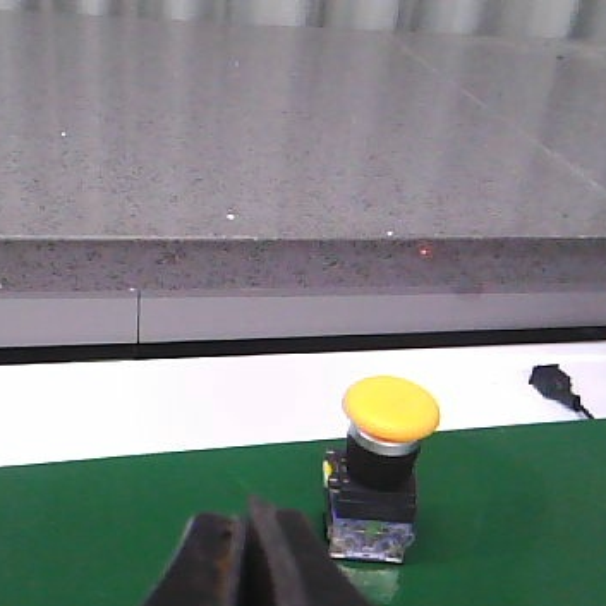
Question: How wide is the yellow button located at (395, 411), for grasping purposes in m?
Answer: About 0.036 metres.

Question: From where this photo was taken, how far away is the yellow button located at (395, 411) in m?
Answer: About 0.320 metres.

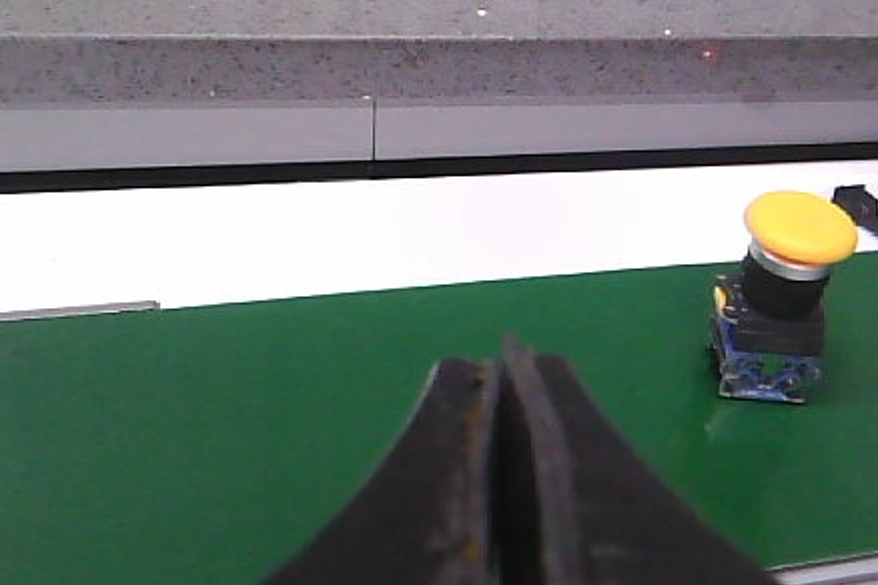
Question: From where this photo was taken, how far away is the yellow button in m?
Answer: About 0.338 metres.

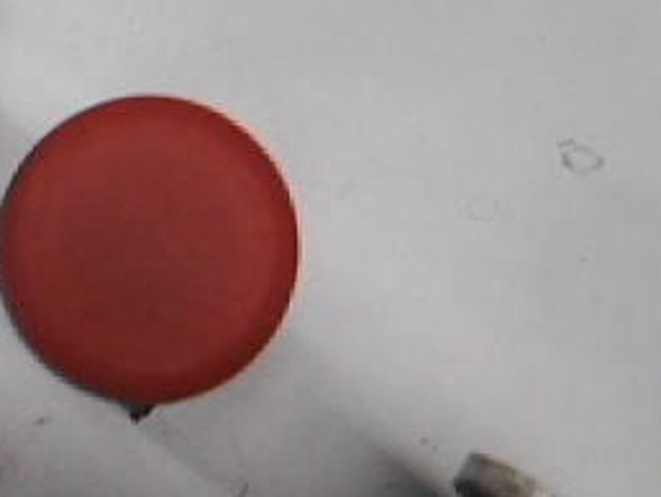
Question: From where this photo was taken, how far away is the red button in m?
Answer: About 0.158 metres.

